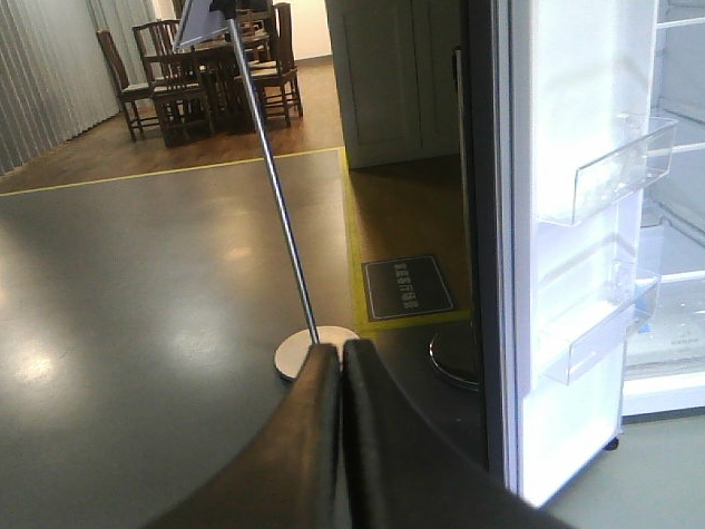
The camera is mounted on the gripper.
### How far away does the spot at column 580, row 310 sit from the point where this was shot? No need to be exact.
Around 97 centimetres

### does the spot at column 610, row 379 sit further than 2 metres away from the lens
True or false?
False

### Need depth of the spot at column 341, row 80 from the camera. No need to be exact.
Around 334 centimetres

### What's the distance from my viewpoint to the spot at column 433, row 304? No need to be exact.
Around 190 centimetres

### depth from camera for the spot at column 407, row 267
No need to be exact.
Around 217 centimetres

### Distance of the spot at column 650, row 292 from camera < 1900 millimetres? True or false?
True

